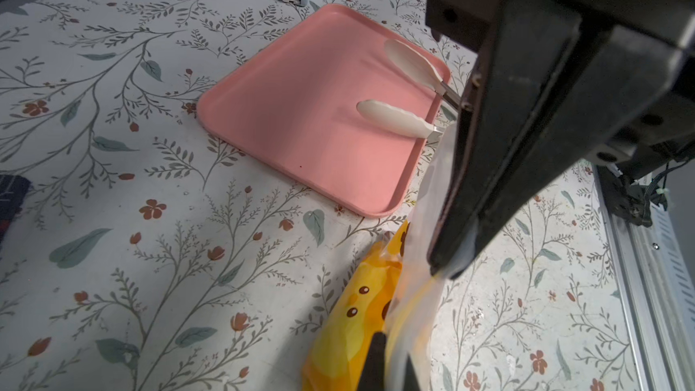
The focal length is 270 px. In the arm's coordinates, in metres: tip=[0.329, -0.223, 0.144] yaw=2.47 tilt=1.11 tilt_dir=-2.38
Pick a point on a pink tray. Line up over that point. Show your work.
Pink tray: at (278, 108)
Where the gripper would land: (350, 364)
Error right in the image ≈ -0.088 m
Error up in the image ≈ 0.229 m
Image right, in the arm's axes = (cos(yaw), sin(yaw)) = (cos(2.47), sin(2.47)) = (-0.783, 0.622)
Image up, in the arm's axes = (-sin(yaw), cos(yaw)) = (-0.622, -0.783)
Move = error right × image right + error up × image up = -0.088 × (-0.783, 0.622) + 0.229 × (-0.622, -0.783) = (-0.074, -0.234) m
New position = tip + move = (0.329, -0.223) + (-0.074, -0.234) = (0.255, -0.457) m
Length of the move = √((-0.074)² + (-0.234)²) = 0.245 m
Lined up before moving (within 0.02 m)? 0.245 ≥ 0.02, so no
